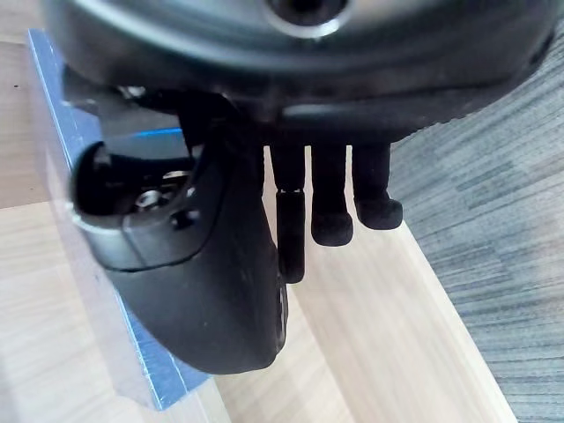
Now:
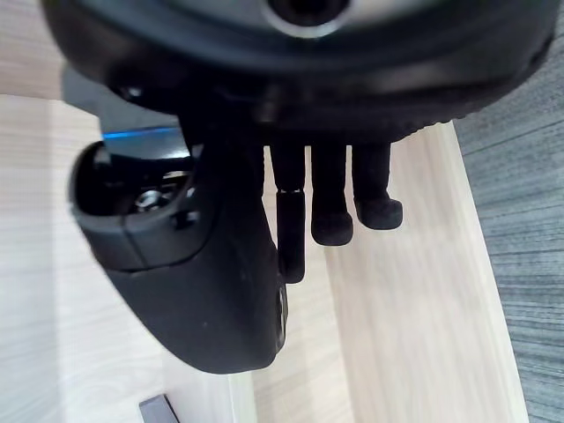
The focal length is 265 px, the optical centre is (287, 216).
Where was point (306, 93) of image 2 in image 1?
on the gripper
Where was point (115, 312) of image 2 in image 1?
[96, 406]
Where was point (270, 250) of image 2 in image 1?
on the gripper
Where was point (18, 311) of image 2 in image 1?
out of view
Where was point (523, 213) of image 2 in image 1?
[419, 201]
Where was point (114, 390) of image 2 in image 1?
out of view
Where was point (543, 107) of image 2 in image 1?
hidden
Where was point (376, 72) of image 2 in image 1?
on the gripper
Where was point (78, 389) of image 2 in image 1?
out of view
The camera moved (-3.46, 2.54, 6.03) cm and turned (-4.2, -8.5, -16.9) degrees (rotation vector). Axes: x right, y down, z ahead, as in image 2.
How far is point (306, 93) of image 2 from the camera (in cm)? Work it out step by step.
In image 1: it moves with the camera, so can't triangulate
Depth: about 4.5 cm
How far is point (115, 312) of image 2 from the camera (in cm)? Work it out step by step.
In image 1: (96, 406)
Lens distortion: small
With the camera's turn undone = (96, 406) rotated by (4.2, 8.5, 16.9) degrees = (119, 313)
Disparity in x = 119 - 115 = 4 px, too small to triangulate
Depth: about 40.5 cm
